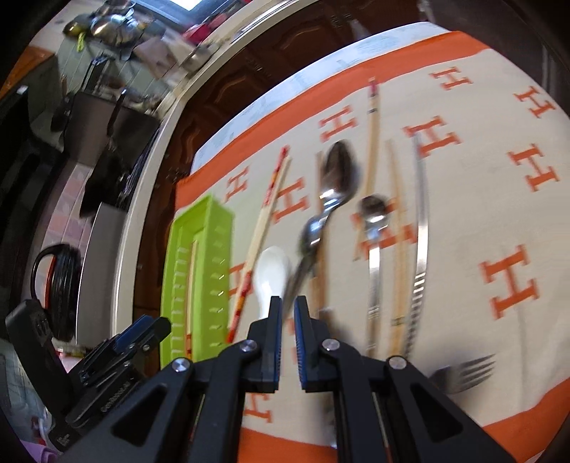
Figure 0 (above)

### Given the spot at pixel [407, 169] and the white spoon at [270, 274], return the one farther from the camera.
the white spoon at [270, 274]

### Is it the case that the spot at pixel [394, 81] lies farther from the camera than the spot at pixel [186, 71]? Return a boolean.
false

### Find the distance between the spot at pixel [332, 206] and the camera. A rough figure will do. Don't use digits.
twenty centimetres

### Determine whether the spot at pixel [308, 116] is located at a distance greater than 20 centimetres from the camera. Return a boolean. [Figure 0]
true

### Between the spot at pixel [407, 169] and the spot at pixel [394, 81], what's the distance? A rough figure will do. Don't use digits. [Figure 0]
fifteen centimetres

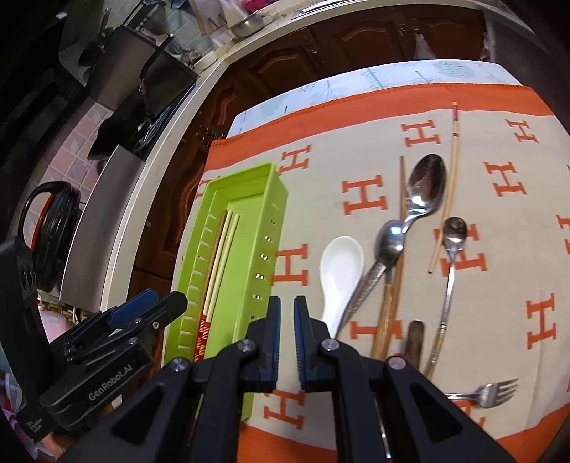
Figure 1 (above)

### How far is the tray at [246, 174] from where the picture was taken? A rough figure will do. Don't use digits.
twenty-seven centimetres

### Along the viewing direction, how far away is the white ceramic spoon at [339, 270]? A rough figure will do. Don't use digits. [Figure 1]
twenty centimetres

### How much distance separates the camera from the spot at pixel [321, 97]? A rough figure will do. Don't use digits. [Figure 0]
twenty-seven centimetres

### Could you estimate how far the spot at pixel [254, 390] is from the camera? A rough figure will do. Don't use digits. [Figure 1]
six centimetres

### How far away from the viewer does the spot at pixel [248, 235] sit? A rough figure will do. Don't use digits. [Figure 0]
twenty-seven centimetres

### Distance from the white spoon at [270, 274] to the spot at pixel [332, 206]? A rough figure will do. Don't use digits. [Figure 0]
nine centimetres

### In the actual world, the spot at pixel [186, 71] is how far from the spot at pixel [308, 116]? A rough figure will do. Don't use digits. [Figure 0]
one hundred five centimetres

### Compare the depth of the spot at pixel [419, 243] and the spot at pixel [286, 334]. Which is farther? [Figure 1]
the spot at pixel [286, 334]

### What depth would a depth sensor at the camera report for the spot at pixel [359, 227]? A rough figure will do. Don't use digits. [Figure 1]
twenty-one centimetres

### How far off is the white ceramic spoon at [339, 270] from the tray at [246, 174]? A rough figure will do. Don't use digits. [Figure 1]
seventeen centimetres

